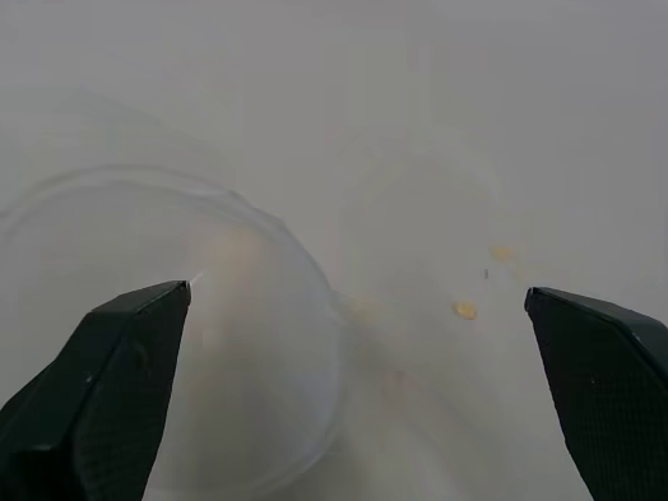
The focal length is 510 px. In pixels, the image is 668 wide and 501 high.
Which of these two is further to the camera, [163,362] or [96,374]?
[163,362]

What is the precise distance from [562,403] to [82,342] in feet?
0.260

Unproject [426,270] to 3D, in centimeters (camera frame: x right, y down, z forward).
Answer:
(3.0, 0.7, 16.6)

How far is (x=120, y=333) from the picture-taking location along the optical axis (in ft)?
0.222

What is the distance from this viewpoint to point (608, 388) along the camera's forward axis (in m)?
0.073

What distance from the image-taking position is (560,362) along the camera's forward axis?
8.9cm

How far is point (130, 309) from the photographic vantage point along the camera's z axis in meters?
0.075

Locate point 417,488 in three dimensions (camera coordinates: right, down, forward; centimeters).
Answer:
(2.1, 6.0, 12.5)

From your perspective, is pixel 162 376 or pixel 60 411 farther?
pixel 162 376

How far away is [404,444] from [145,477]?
0.246ft

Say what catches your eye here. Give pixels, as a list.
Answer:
- funnel [255, 346]

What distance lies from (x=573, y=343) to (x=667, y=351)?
0.057 ft

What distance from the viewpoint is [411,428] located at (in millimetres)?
134

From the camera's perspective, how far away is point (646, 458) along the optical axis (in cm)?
6.4

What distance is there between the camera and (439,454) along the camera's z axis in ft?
0.426

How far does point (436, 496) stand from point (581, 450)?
54mm

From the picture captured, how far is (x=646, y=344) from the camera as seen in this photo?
68 mm
